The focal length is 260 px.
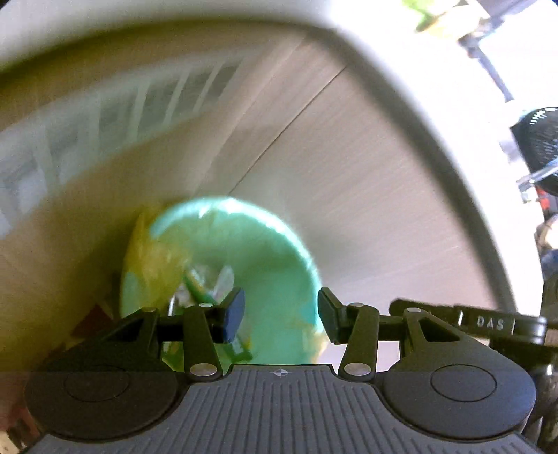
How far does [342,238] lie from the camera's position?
35.4cm

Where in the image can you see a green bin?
(265, 265)

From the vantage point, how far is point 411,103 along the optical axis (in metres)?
0.21

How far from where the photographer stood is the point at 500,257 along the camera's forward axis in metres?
0.23

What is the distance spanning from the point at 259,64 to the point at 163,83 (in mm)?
108

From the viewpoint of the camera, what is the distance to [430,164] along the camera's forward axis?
238 millimetres

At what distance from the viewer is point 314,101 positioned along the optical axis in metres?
0.27

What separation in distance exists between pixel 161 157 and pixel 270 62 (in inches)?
5.47

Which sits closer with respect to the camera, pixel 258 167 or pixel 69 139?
pixel 69 139

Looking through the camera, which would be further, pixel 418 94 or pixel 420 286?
pixel 420 286

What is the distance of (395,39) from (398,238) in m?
0.23

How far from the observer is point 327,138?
0.29 metres

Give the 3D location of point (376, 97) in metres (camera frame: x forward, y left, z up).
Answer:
(0.234, -0.100, 0.138)

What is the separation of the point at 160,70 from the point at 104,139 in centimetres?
5.5

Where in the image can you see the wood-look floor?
(366,195)

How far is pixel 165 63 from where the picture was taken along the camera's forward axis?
0.12 m

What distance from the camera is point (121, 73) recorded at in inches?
3.73

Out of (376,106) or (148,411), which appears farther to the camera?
(376,106)

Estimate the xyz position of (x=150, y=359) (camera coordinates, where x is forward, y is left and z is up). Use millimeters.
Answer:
(60, 36, -36)

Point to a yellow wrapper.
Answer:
(153, 265)
